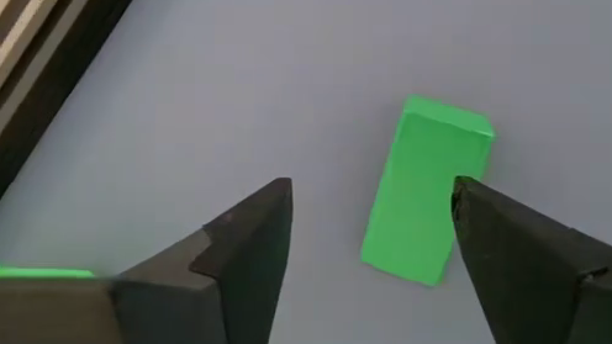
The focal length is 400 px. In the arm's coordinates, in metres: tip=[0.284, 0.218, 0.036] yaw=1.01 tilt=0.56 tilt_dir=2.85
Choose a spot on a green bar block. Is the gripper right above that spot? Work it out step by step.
Green bar block: pixel (426, 190)
Spot straight below the gripper: (379, 202)
Gap right in the picture ≈ 0.015 m
Gap up in the picture ≈ 0.004 m
Picture right, in the arm's axes = (cos(yaw), sin(yaw)) = (cos(1.01), sin(1.01)) = (0.532, 0.847)
Picture up, in the arm's axes = (-sin(yaw), cos(yaw)) = (-0.847, 0.532)
Move = gap right · picture right + gap up · picture up = 0.015 · (0.532, 0.847) + 0.004 · (-0.847, 0.532) = (0.005, 0.015) m
Goal = tip + move = (0.284, 0.218) + (0.005, 0.015) = (0.289, 0.233) m
Length of the move = √(0.005² + 0.015²) = 0.016 m
Lined up (within 0.02 m)? 0.016 < 0.02, so yes
